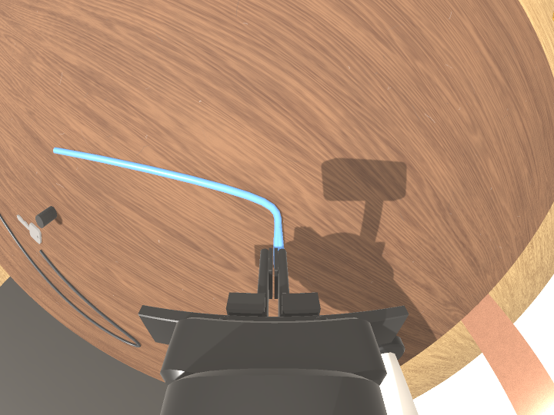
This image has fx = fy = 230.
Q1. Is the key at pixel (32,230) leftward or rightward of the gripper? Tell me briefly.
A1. Looks like left.

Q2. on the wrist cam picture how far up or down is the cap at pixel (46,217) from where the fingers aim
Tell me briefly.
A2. Jog 0.006 m up.

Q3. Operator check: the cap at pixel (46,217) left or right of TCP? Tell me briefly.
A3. Pretty sure it's left.

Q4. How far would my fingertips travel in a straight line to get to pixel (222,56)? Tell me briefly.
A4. roughly 0.138 m

